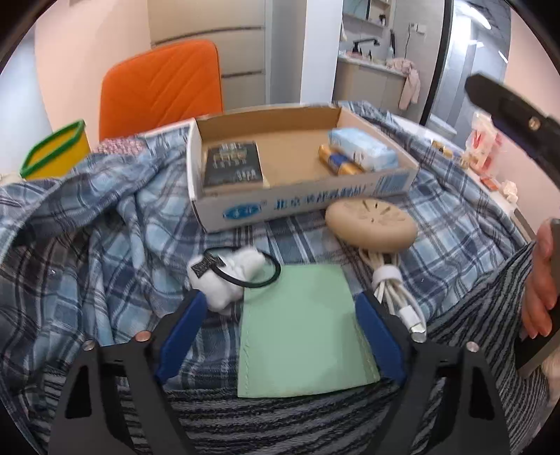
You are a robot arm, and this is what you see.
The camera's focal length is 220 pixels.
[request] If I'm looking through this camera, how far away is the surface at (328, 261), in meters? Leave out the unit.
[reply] 0.168
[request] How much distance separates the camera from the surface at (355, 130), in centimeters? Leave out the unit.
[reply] 23.2
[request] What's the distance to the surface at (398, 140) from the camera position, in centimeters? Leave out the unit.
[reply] 28.3
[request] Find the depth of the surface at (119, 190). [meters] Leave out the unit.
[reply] 0.173
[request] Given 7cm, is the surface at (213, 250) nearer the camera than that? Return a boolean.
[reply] false
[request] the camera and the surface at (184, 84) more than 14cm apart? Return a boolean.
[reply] true
